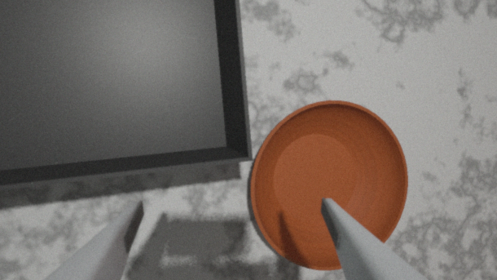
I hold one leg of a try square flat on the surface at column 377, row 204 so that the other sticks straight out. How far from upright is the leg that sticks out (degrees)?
49
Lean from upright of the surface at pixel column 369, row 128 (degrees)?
34
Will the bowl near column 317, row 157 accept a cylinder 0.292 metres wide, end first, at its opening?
nope
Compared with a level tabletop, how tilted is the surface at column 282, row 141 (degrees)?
41
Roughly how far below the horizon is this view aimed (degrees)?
76
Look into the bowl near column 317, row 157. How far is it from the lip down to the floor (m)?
0.033
